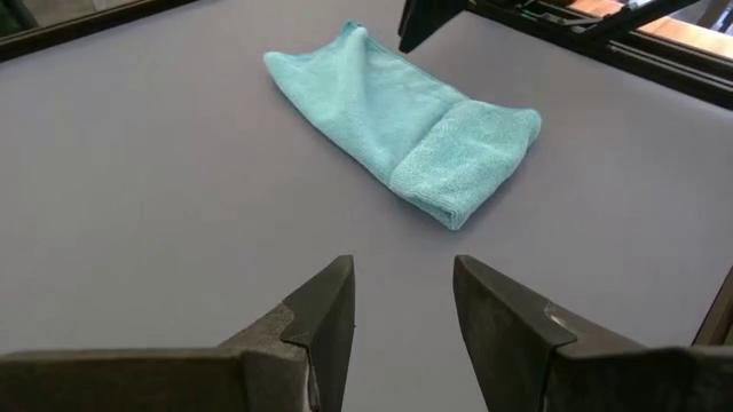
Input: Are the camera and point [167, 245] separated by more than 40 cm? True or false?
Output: false
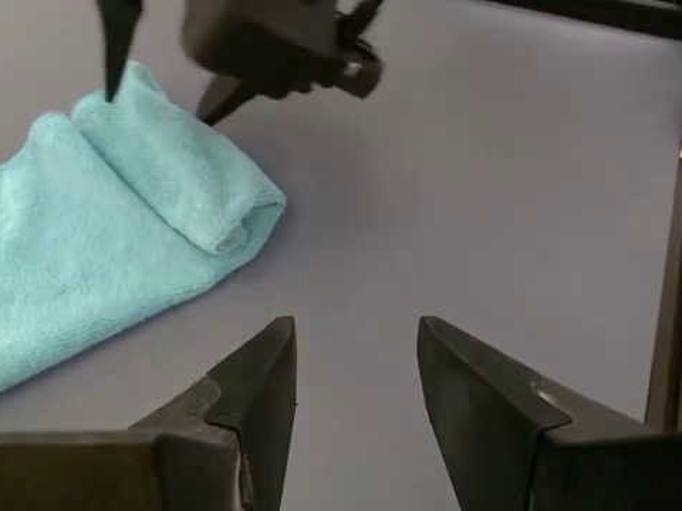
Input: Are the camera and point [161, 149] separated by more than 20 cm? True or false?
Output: true
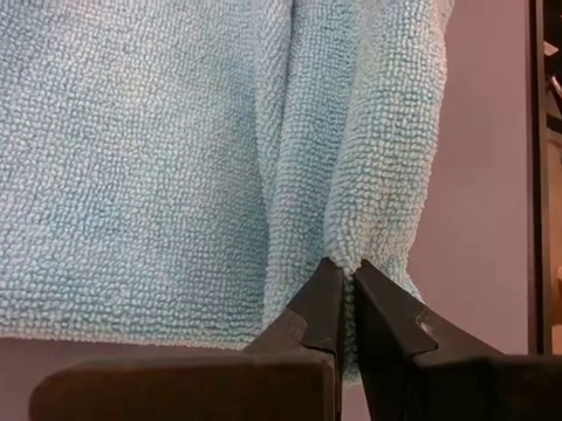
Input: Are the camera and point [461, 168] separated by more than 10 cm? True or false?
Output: true
